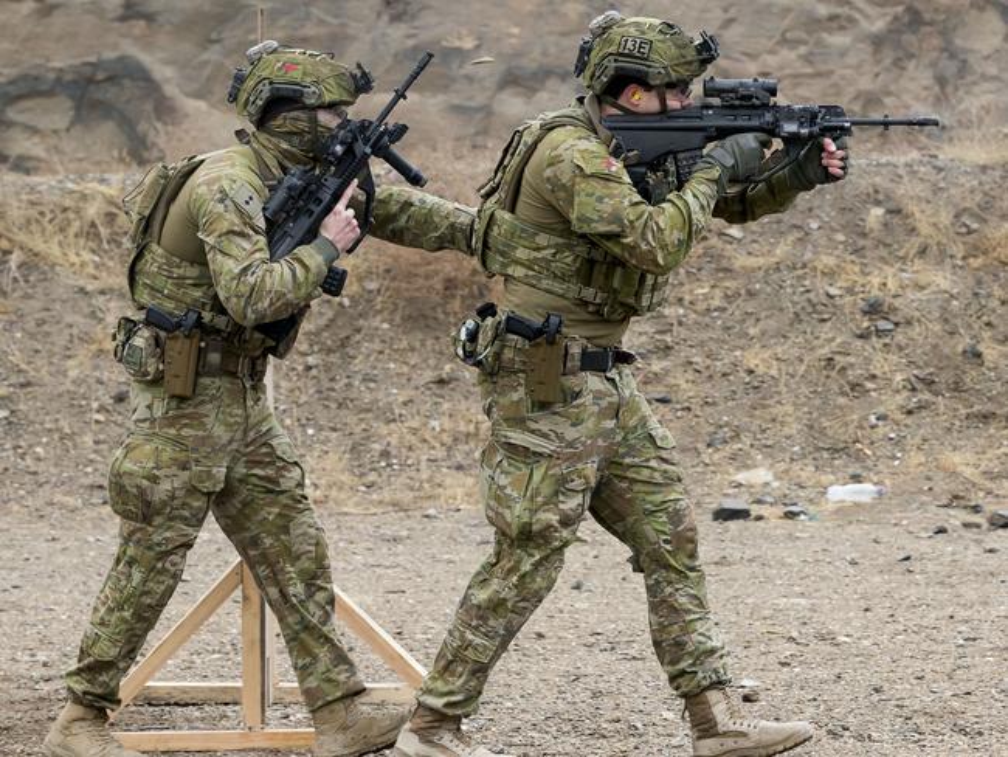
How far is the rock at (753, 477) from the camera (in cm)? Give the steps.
Edges: (733, 481), (773, 474)
Real size ≈ 22.1 cm
Size in the image = √((773 − 733)² + (481 − 474)²) = 41 px
Focal length ≈ 3860 px
Distance from the camera = focal length × real size ÷ size in the image = 3860 × 22.1 ÷ 41 = 2080.6 cm
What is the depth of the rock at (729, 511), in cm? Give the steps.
Edges: (711, 512), (751, 510)
Real size ≈ 20.1 cm
Size in the image = √((751 − 711)² + (512 − 510)²) = 40 px
Distance from the camera = focal length × real size ÷ size in the image = 3860 × 20.1 ÷ 40 = 1939.7 cm
